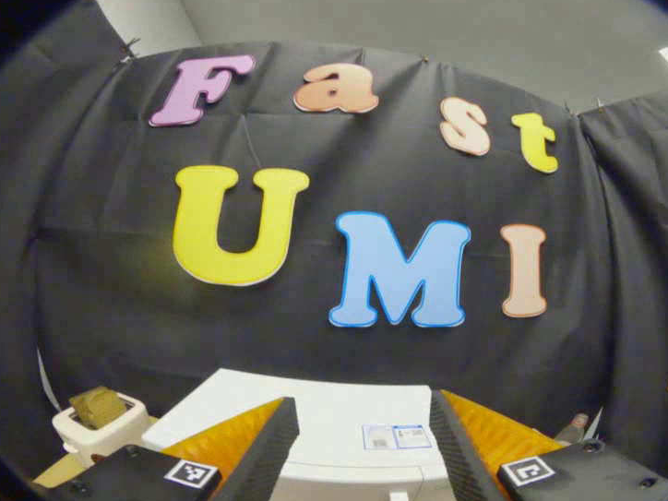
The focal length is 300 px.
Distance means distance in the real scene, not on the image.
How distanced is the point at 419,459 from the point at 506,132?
109.1 centimetres

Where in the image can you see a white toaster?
(96,438)

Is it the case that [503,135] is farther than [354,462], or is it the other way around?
[503,135]

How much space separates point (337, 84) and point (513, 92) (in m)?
0.762

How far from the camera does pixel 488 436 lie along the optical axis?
0.082 metres

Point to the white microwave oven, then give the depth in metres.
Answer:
(334, 473), 0.244 metres

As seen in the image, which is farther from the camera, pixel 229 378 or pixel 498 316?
pixel 498 316

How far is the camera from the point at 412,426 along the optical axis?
13.79 inches

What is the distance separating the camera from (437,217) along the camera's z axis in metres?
0.741

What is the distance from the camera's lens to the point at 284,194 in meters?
0.708

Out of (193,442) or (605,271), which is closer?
(193,442)

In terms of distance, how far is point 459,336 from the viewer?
0.686 meters

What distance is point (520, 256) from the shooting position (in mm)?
729

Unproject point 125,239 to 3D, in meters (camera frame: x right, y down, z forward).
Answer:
(-0.535, -0.040, 0.619)

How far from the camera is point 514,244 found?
73.5cm

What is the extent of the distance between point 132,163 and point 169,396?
0.710m

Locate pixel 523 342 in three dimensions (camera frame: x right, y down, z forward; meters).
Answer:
(0.542, 0.299, 0.683)

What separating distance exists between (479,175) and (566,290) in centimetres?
50.2

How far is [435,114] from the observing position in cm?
81.3
